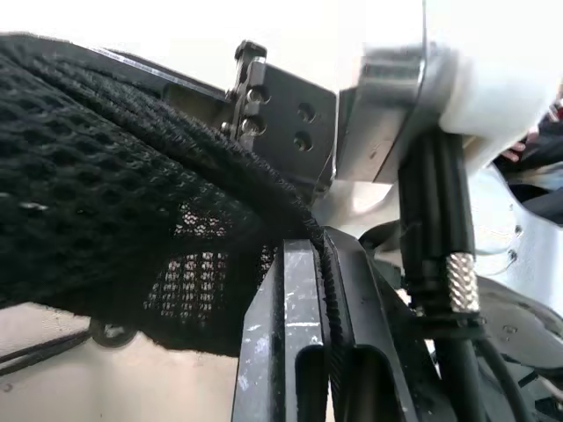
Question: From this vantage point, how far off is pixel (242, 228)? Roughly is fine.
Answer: Close to 10 centimeters.

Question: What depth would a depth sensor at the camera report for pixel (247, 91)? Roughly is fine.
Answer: Approximately 10 centimeters.

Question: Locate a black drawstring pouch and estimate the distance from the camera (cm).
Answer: (106, 175), 8 centimeters

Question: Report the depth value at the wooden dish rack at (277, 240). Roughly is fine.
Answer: I don't see a wooden dish rack.

